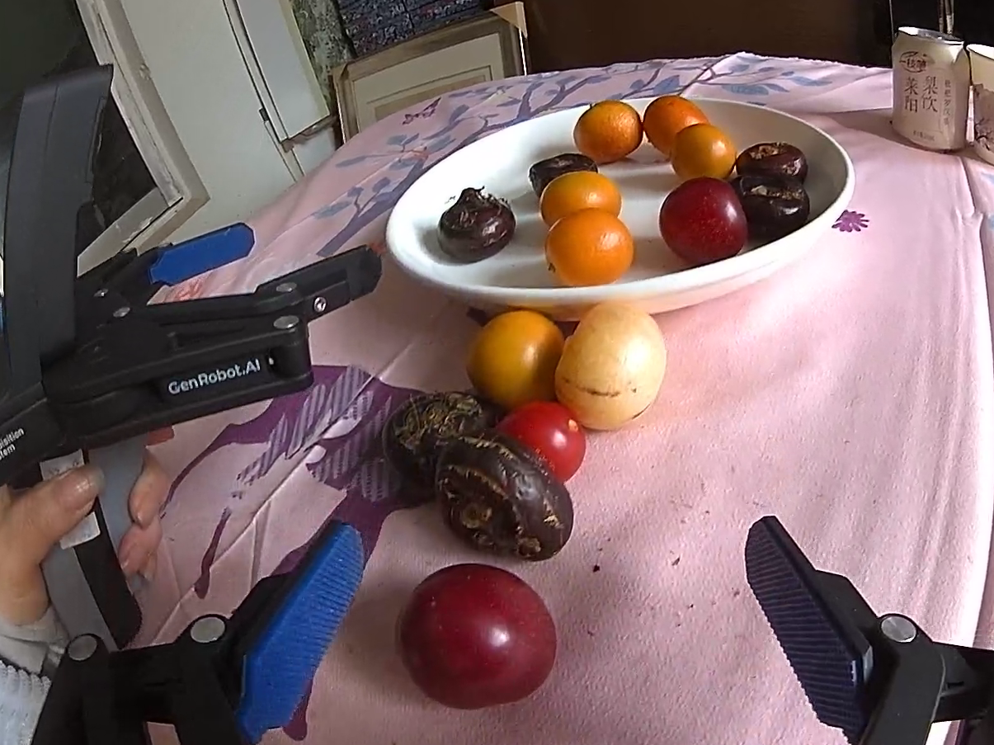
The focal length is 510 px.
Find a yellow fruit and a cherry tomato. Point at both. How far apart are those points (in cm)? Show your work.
Yellow fruit: pixel (614, 355), depth ≈ 15.7 cm
Cherry tomato: pixel (545, 426), depth ≈ 15.3 cm
Offset in the image plane ≈ 3.0 cm
Depth offset = 15.7 − 15.3 = 0.4 cm
Straight-line distance = √(offset in the image plane² + depth offset²) = √(3.0² + 0.4²) = 3.0 cm
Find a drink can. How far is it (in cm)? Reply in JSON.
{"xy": [930, 65], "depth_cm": 22.8}
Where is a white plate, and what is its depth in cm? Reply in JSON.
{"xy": [518, 143], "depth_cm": 34.2}
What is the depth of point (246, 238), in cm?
21.9
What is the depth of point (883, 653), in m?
0.06
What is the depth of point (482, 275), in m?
0.25
